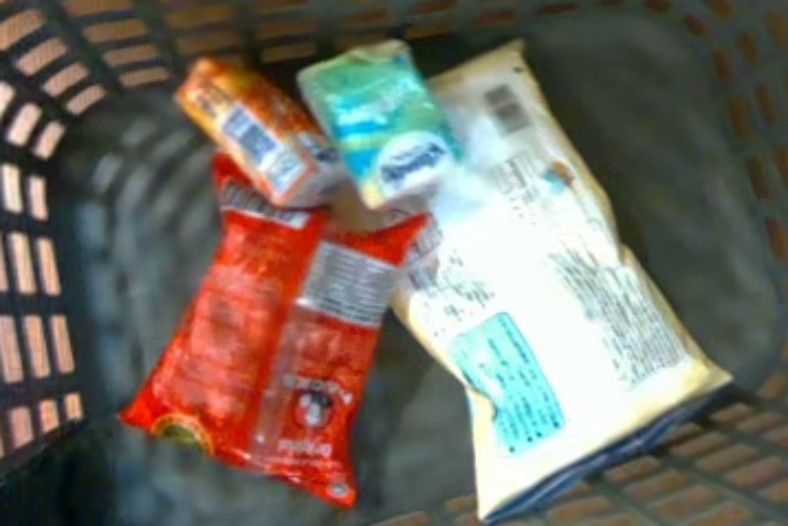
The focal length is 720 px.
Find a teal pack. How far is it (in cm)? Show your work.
Location: (377, 124)
Edges: (346, 54), (420, 192)
Apparent span = √((420 − 346)² + (192 − 54)²) = 157 px
Real span ≈ 7.3 cm
Distance = focal length × real span ÷ apparent span = 720 × 7.3 ÷ 157 = 33.5 cm
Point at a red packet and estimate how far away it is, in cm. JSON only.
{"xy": [271, 333], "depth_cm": 31.0}
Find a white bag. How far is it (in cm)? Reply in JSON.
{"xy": [555, 289], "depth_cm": 33.8}
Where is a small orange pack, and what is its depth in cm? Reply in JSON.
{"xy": [256, 130], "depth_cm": 31.2}
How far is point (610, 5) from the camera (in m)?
0.400
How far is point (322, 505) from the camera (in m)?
0.344
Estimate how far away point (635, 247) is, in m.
0.402
